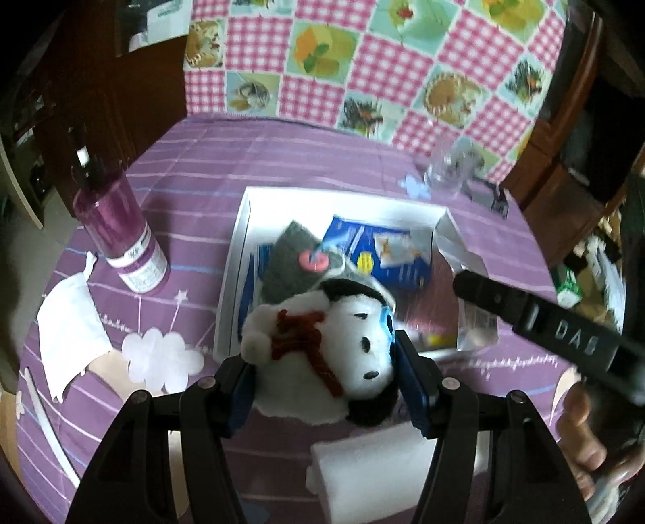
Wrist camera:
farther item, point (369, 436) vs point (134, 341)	point (134, 341)
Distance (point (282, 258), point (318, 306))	11 cm
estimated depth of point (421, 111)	38 cm
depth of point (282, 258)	20 cm
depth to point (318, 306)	10 cm
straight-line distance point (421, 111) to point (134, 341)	56 cm
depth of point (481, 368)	23 cm
